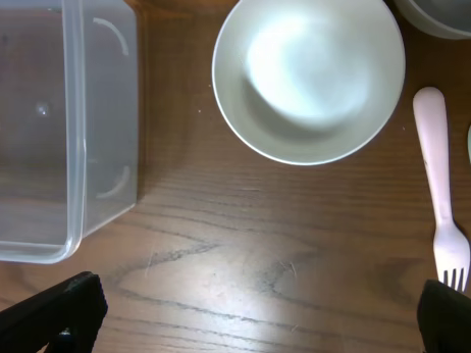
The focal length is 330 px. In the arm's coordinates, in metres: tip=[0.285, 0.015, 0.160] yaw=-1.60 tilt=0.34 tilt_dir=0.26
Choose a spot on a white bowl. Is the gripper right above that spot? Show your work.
White bowl: pixel (307, 67)
Spot straight below the gripper: (278, 203)
Error right in the picture ≈ 0.021 m
Error up in the picture ≈ 0.105 m
Picture right, in the arm's axes = (cos(yaw), sin(yaw)) = (cos(-1.60), sin(-1.60)) = (-0.029, -1.000)
Picture up, in the arm's axes = (-sin(yaw), cos(yaw)) = (1.000, -0.029)
Move = error right · picture right + error up · picture up = 0.021 · (-0.029, -1.000) + 0.105 · (1.000, -0.029) = (0.104, -0.024) m
Target = tip + move = (0.285, 0.015) + (0.104, -0.024) = (0.389, -0.009) m
Distance to move = √(0.104² + (-0.024)²) = 0.107 m
Lined up (within 0.02 m)? 0.107 ≥ 0.02, so no
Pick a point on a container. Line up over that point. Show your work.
Container: pixel (36, 91)
Spot straight below the gripper: (278, 203)
Error right in the picture ≈ -0.204 m
Error up in the picture ≈ 0.091 m
Picture right, in the arm's axes = (cos(yaw), sin(yaw)) = (cos(-1.60), sin(-1.60)) = (-0.029, -1.000)
Picture up, in the arm's axes = (-sin(yaw), cos(yaw)) = (1.000, -0.029)
Move = error right · picture right + error up · picture up = -0.204 · (-0.029, -1.000) + 0.091 · (1.000, -0.029) = (0.097, 0.201) m
Target = tip + move = (0.285, 0.015) + (0.097, 0.201) = (0.382, 0.216) m
Distance to move = √(0.097² + 0.201²) = 0.223 m
Lined up to begin with (within 0.02 m)? 0.223 ≥ 0.02, so no
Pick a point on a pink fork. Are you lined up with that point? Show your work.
Pink fork: pixel (429, 111)
Spot straight below the gripper: (278, 203)
Error right in the picture ≈ 0.108 m
Error up in the picture ≈ 0.071 m
Picture right, in the arm's axes = (cos(yaw), sin(yaw)) = (cos(-1.60), sin(-1.60)) = (-0.029, -1.000)
Picture up, in the arm's axes = (-sin(yaw), cos(yaw)) = (1.000, -0.029)
Move = error right · picture right + error up · picture up = 0.108 · (-0.029, -1.000) + 0.071 · (1.000, -0.029) = (0.068, -0.110) m
Target = tip + move = (0.285, 0.015) + (0.068, -0.110) = (0.353, -0.095) m
Distance to move = √(0.068² + (-0.110)²) = 0.129 m
Lined up (within 0.02 m)? 0.129 ≥ 0.02, so no
